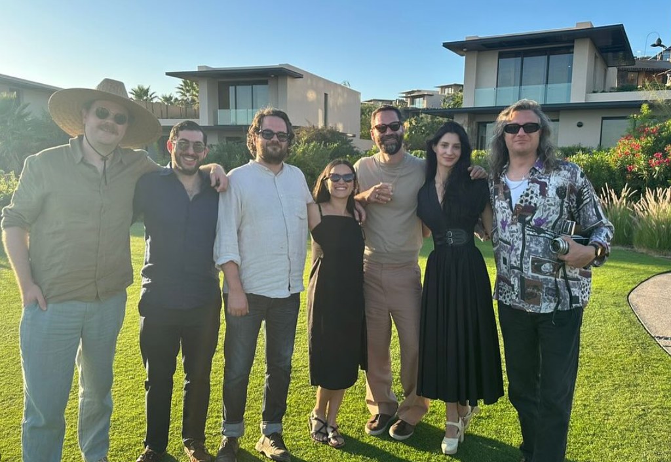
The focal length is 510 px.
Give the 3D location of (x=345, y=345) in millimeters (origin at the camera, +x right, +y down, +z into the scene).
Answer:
(63, 757, 3365)

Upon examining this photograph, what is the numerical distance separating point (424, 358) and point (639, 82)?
42129mm

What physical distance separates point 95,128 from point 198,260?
0.95 metres

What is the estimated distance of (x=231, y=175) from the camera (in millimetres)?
3203

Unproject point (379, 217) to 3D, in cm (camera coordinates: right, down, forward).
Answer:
(31, -10, 360)

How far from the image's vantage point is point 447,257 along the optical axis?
10.7 ft

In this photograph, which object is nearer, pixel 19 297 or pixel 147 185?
pixel 147 185

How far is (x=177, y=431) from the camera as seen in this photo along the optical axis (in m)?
3.48

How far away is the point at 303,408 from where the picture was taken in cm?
388

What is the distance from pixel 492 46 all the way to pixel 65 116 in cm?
2474

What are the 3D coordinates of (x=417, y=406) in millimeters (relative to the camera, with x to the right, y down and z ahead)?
(574, 1227, 3541)

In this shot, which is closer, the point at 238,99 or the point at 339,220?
the point at 339,220

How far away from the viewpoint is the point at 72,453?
318cm

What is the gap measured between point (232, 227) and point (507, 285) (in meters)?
1.67

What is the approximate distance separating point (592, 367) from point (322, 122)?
30595 mm

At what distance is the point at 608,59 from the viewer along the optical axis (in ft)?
89.1

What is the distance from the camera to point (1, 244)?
10758 millimetres

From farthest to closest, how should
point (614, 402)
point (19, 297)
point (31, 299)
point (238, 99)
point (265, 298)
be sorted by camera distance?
1. point (238, 99)
2. point (19, 297)
3. point (614, 402)
4. point (265, 298)
5. point (31, 299)

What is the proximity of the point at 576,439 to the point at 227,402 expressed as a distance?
235 centimetres

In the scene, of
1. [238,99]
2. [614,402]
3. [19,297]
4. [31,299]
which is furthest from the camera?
[238,99]

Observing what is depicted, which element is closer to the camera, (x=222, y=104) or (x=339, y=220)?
(x=339, y=220)

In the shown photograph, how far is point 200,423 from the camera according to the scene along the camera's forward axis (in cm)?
321

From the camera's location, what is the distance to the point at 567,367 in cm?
283
